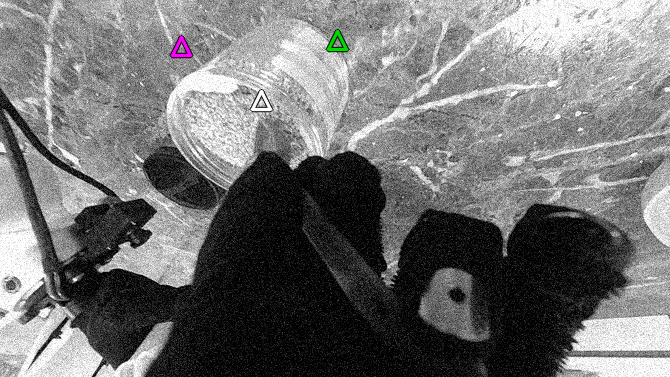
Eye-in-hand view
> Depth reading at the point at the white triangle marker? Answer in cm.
That's 14.5 cm.
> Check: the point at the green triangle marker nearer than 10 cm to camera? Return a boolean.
false
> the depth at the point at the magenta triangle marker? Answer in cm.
21.6 cm, roughly.
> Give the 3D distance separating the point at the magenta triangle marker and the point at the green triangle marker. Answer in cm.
Roughly 12.2 cm.
